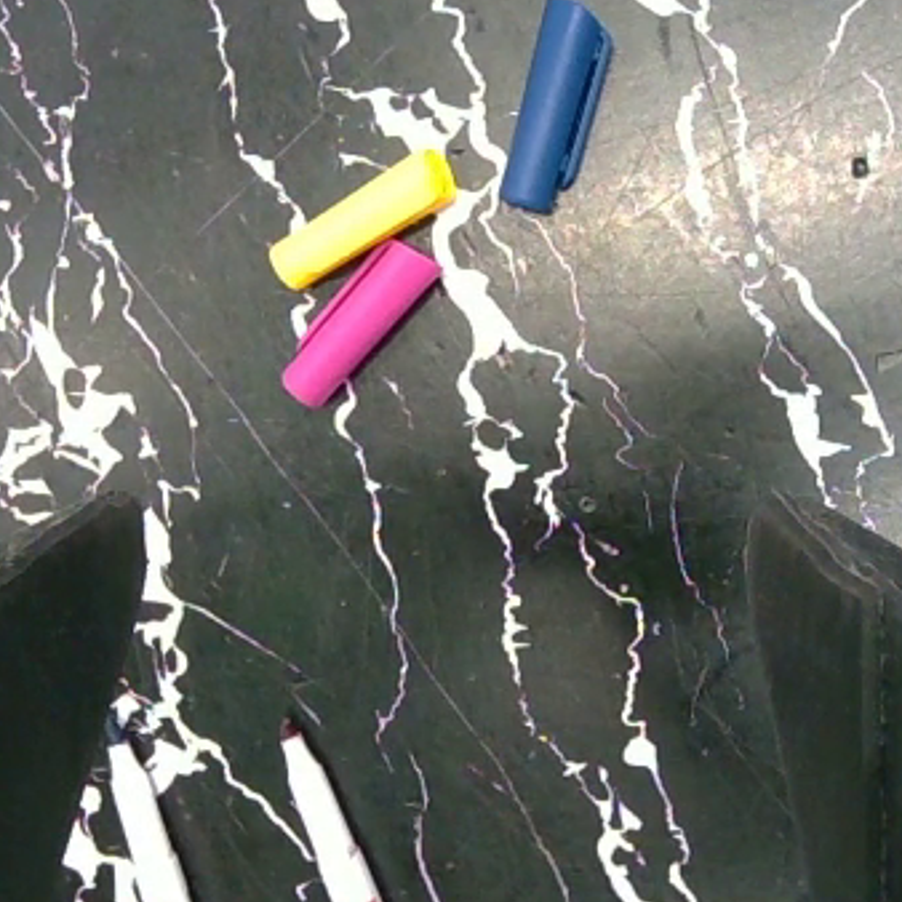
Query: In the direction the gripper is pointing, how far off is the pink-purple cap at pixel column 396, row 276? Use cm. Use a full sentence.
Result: Projected onto the approach axis, the distance from the fingertips to the pink-purple cap at pixel column 396, row 276 comes to 8 cm.
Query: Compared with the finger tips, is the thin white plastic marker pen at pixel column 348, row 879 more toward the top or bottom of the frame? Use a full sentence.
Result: The thin white plastic marker pen at pixel column 348, row 879 is nearer the bottom of the frame than the finger tips.
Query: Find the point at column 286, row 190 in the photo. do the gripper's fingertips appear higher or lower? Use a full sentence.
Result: In the photo, the gripper's fingertips appear lower than the point at column 286, row 190.
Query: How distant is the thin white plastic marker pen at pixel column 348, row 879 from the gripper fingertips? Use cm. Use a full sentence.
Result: Right now, the thin white plastic marker pen at pixel column 348, row 879 is 13 cm from the gripper tips.
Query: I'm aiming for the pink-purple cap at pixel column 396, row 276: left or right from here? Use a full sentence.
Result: Compared with the jaws, the pink-purple cap at pixel column 396, row 276 is off to the left.
